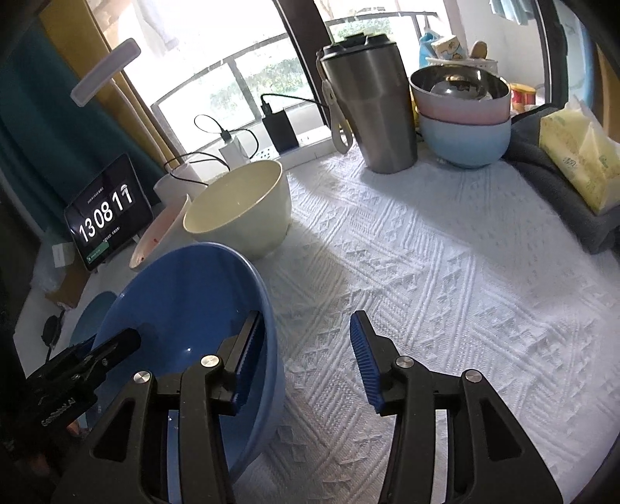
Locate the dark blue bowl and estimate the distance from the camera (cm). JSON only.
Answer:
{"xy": [186, 310], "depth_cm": 16.8}

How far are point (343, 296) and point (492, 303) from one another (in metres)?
0.116

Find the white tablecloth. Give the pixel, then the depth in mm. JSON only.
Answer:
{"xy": [446, 271], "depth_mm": 160}

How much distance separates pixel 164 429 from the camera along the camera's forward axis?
0.180 feet

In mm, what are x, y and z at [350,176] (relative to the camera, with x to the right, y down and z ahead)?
(55, -97, 289)

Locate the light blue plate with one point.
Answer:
[91,314]

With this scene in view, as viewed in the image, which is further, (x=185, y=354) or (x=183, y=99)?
(x=183, y=99)

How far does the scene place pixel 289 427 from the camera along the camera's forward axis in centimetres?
12.6

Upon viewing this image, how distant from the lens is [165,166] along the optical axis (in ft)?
1.234

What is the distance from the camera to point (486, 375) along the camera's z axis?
101 mm

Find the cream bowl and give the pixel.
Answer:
(240, 209)

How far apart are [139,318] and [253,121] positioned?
1960mm

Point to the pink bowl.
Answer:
(157,237)

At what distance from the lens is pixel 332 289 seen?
0.627 feet

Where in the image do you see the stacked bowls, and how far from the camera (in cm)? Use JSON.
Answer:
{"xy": [463, 113], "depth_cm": 15.7}

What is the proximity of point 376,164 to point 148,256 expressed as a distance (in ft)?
0.920

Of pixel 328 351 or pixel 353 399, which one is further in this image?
pixel 328 351

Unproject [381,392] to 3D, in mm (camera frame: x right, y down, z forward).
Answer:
(25, 47, 67)

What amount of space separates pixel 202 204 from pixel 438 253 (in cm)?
25.2

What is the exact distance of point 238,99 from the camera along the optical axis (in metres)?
1.565

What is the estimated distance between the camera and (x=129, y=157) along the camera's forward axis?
1.204ft

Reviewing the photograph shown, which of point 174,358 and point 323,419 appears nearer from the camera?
point 323,419

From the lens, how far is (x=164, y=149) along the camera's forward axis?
1.302ft
